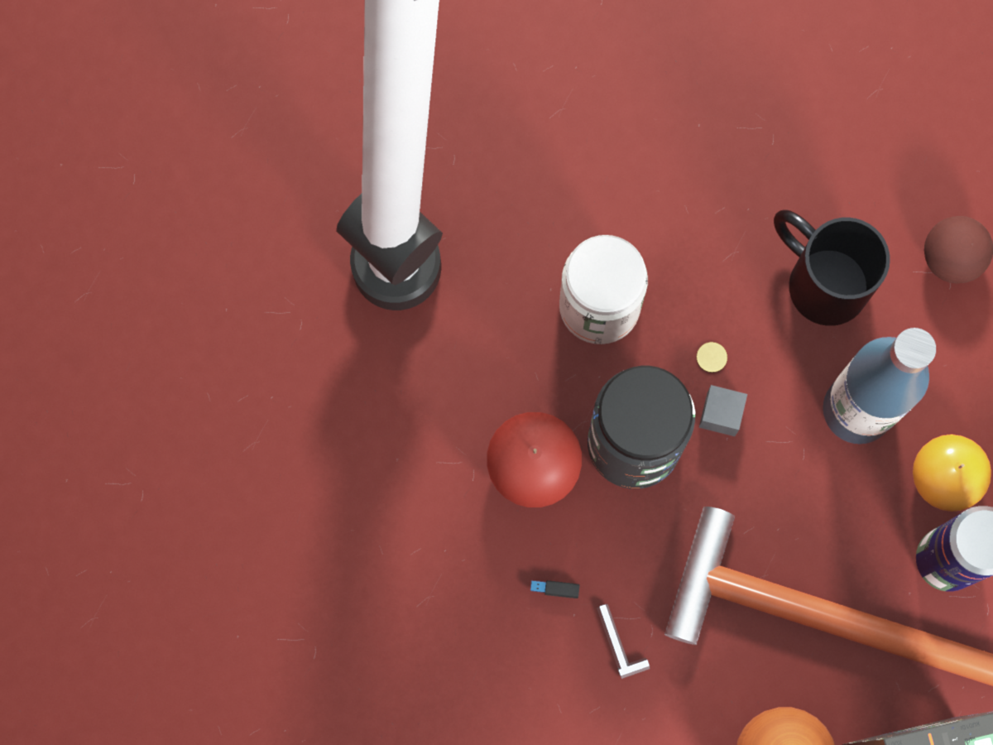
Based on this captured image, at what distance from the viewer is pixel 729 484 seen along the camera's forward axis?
161.2 cm

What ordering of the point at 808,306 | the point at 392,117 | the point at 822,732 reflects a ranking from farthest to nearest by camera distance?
the point at 808,306, the point at 822,732, the point at 392,117

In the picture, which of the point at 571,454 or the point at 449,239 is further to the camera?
the point at 449,239

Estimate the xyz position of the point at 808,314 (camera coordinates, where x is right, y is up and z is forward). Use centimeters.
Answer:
(26.3, 4.9, 162.8)

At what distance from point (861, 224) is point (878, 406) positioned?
16.9 cm

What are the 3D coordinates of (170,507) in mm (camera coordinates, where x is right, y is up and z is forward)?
(-272, -113, 1610)

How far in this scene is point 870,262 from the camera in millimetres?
1613

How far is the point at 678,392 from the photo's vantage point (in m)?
1.482

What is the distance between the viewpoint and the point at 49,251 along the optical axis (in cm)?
165.7

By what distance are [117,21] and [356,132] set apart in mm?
236

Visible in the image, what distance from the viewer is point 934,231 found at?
1.614 m

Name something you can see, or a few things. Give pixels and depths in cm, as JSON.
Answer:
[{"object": "ball", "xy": [958, 249], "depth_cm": 159.6}, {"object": "plug", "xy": [556, 588], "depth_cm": 158.1}]

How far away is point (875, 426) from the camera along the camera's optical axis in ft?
5.052

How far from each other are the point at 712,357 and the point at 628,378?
17.0 centimetres

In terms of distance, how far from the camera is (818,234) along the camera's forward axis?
157.4 centimetres

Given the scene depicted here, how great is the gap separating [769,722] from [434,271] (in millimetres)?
458

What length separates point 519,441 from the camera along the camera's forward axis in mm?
1549

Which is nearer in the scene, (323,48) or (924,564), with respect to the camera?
(924,564)
